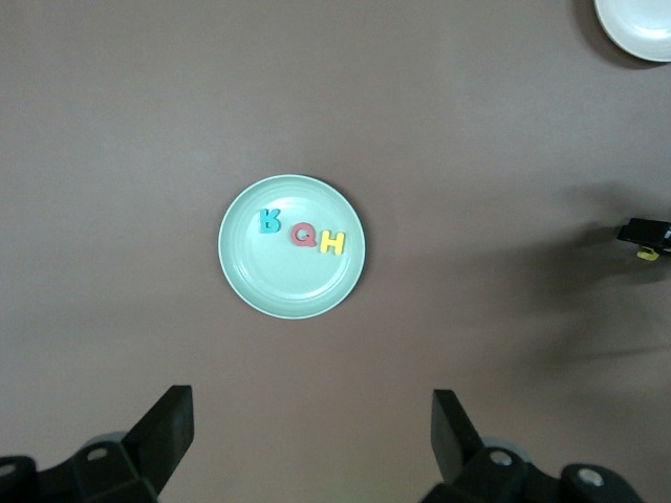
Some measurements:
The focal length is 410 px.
Quick sanity check: the spot at pixel (564, 28) more than 8.3 in out from the camera? (yes/no)
Answer: Yes
Tell me the distance from the viewpoint to the spot at pixel (376, 344). [inches]
Answer: ~23.9 in
Estimate the camera's range to the spot at pixel (153, 47). [inches]
Answer: ~20.9 in
I'd like the distance from the camera to the spot at pixel (416, 227). [inches]
Answer: ~22.5 in
Between the spot at pixel (416, 227) and the spot at pixel (376, 344), what's the distance in inches?
Answer: ~7.2 in
How far from the camera would you say the spot at pixel (342, 213) is in inches?
Answer: ~21.9 in
Find out if the spot at pixel (221, 337) is farther than 38 in from the camera
(yes/no)
Answer: No
